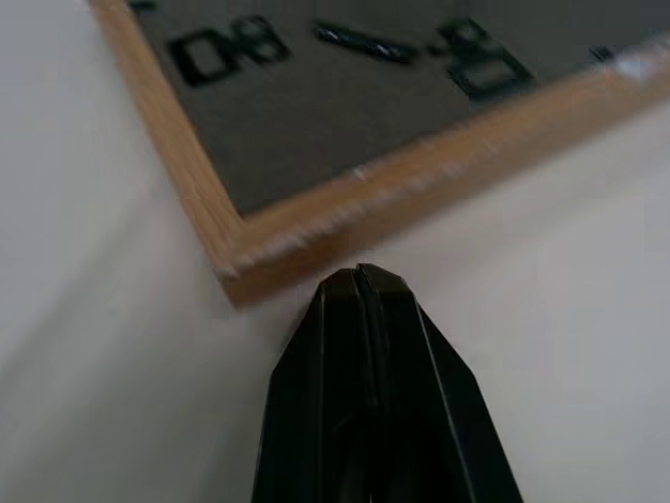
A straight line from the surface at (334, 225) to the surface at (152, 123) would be 5 cm long.
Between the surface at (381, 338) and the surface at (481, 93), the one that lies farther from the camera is the surface at (481, 93).
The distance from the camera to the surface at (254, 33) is 12 cm.
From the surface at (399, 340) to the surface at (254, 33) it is 10 cm.
